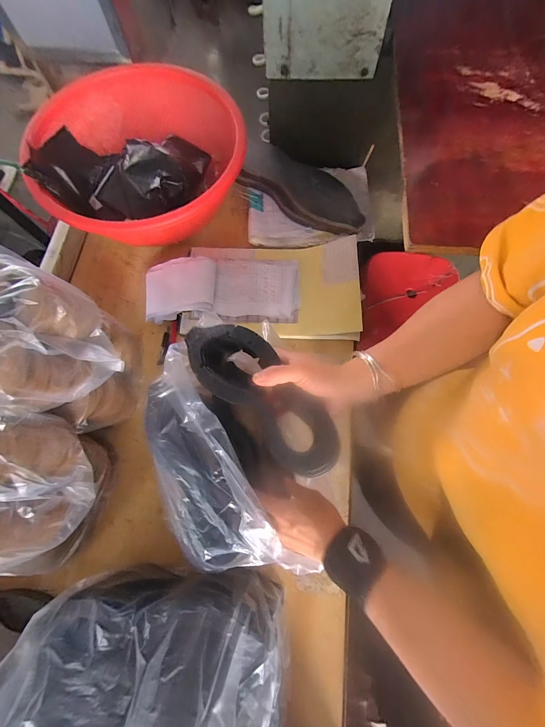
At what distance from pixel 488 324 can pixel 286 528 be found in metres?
0.316

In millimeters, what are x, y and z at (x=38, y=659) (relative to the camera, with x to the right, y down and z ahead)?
(-230, 291, 275)

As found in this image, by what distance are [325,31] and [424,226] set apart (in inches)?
15.14

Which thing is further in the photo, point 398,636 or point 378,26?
point 378,26

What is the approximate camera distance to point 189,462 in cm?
35.7

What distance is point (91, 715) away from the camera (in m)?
0.265

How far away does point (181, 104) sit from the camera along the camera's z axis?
60.7cm

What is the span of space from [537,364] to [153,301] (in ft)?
1.808

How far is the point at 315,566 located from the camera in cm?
33.3

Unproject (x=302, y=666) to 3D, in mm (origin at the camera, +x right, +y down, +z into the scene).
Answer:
(45, 444, 411)

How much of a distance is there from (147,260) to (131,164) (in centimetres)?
17.2

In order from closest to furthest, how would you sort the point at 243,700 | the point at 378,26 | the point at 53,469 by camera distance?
the point at 243,700
the point at 53,469
the point at 378,26

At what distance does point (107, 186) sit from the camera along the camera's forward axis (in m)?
0.506

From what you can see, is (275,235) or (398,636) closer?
(398,636)

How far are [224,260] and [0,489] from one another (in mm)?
498

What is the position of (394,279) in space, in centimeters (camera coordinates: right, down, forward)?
(37.6, -25.9, 86.2)

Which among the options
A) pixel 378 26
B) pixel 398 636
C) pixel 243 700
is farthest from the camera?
pixel 378 26

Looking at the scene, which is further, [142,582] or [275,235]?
[275,235]

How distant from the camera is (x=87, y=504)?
37.5cm

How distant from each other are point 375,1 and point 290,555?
78.4 cm

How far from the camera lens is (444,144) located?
0.401 m

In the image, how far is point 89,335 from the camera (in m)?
0.421

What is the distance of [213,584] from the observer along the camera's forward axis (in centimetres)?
37.1
